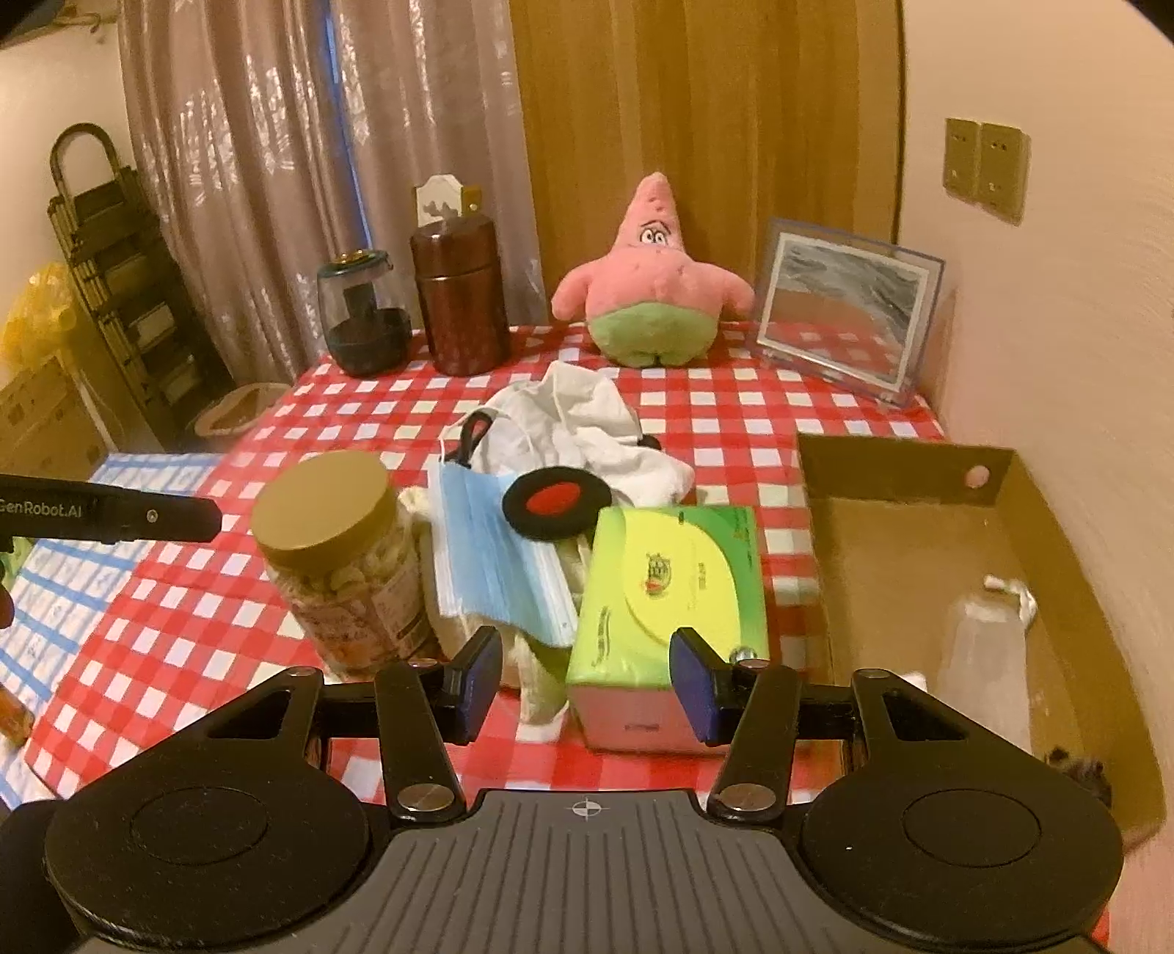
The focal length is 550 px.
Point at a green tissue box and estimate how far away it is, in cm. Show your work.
Pixel: (666, 568)
Endpoints: (578, 630), (766, 630)
Size in pixels = 766 - 578 = 188 px
Actual size ≈ 9.4 cm
Depth = focal length · actual size / size in pixels = 550 · 9.4 / 188 = 27.5 cm
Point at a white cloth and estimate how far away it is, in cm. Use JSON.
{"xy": [572, 419], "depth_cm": 45.2}
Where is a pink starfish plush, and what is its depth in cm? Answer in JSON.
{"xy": [650, 303], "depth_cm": 58.4}
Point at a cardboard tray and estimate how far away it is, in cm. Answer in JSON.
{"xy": [902, 538], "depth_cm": 39.2}
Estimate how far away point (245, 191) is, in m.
1.43
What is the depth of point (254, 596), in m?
0.42
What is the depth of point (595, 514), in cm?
40.8
